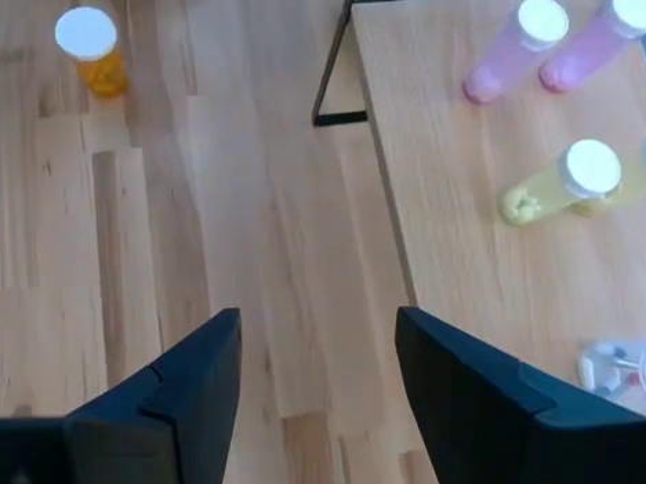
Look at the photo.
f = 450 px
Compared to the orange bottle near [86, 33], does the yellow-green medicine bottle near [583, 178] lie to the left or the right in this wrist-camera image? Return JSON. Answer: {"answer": "right"}
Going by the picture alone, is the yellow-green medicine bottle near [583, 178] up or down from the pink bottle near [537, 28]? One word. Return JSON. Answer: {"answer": "down"}
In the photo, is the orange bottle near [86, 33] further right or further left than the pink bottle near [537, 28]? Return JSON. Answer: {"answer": "left"}
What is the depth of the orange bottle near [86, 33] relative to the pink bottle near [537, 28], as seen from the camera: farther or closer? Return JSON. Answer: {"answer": "farther"}
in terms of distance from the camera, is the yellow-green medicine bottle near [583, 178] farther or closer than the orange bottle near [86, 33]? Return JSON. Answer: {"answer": "closer"}
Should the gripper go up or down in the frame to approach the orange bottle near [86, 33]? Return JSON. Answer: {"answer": "up"}
